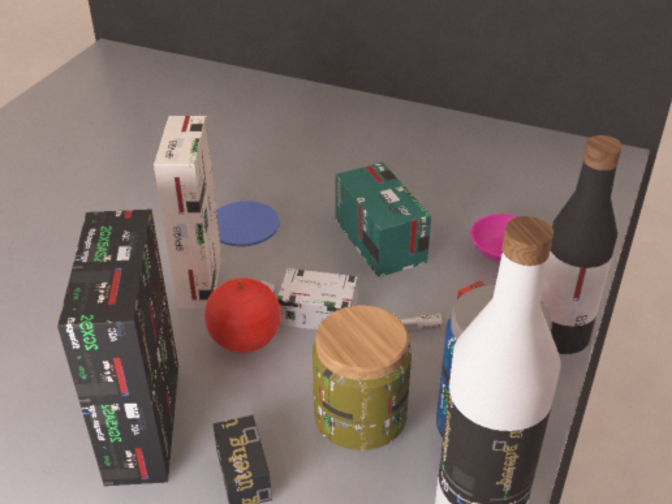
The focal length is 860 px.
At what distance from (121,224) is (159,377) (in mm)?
135

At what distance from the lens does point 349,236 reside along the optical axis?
1.025m

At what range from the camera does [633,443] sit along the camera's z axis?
1.924m

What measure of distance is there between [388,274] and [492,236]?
0.465ft

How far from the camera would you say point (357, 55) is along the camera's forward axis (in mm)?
1277

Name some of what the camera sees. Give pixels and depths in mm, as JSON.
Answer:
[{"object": "box", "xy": [189, 209], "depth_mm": 849}, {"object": "jar", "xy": [361, 377], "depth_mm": 723}, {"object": "bottle", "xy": [499, 399], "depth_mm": 595}, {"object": "coaster", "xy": [246, 223], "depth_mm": 1048}]

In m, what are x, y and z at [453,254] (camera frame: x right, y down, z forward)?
(0.137, 0.003, 1.006)

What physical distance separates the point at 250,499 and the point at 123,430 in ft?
0.408

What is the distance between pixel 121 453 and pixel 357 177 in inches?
17.11

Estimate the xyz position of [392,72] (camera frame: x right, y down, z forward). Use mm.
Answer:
(83, -264, 1270)

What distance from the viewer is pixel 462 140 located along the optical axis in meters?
1.202

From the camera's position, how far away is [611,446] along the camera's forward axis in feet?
6.293

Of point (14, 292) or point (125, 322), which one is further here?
point (14, 292)

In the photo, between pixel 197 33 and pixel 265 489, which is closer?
pixel 265 489

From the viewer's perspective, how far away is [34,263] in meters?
0.995

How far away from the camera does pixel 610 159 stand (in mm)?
751

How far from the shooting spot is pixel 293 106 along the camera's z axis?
1.277m

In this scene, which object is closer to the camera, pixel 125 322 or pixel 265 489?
pixel 125 322
